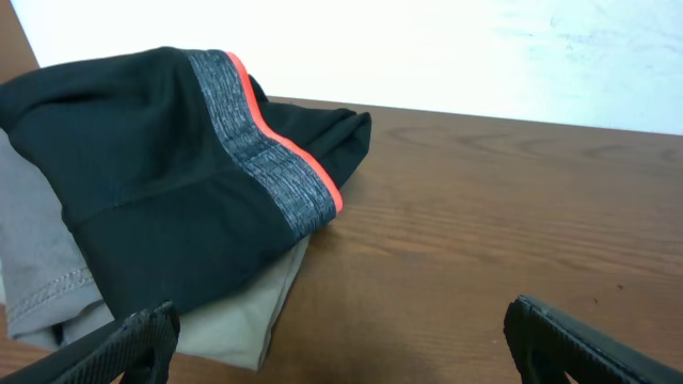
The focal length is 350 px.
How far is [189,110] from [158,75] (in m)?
0.032

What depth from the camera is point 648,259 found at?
13.85 inches

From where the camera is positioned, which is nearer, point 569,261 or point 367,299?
point 367,299

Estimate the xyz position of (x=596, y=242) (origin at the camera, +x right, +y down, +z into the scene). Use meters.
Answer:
(0.269, 0.054, 0.366)

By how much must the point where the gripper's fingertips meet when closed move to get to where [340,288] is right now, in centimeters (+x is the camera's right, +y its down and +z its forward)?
(-0.2, 4.8, 19.8)

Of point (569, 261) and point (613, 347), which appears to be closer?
point (613, 347)

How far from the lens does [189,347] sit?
22.2 cm

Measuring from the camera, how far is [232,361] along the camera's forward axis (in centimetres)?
22.6

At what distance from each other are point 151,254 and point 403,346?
18.3 centimetres

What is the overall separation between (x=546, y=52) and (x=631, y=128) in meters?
0.230

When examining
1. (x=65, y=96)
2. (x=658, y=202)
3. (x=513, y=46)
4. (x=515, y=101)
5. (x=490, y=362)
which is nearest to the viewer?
(x=65, y=96)

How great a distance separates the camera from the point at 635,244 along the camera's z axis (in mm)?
370

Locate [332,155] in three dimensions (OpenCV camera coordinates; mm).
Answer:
(-10, -30, 283)

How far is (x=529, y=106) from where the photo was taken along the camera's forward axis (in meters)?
0.595

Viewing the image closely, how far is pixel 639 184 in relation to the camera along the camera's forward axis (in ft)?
1.544

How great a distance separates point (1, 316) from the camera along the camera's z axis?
0.806 ft

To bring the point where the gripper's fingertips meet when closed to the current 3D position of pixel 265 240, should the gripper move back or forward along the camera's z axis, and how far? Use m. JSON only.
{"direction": "forward", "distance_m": 0.115}

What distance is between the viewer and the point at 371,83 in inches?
23.09

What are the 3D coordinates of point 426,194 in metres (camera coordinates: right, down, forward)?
(0.097, 0.003, 0.411)

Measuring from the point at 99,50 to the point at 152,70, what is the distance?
46.2 cm

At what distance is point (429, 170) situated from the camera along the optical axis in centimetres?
45.3

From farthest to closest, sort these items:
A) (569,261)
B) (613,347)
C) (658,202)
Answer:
1. (658,202)
2. (569,261)
3. (613,347)

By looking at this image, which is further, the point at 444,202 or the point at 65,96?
the point at 444,202

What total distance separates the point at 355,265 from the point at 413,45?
0.392 meters

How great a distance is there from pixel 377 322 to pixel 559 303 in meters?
0.165

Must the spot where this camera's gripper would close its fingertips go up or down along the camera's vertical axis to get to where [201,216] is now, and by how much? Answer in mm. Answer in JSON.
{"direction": "up", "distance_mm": 20}

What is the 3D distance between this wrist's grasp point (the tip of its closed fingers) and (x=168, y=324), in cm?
4.6
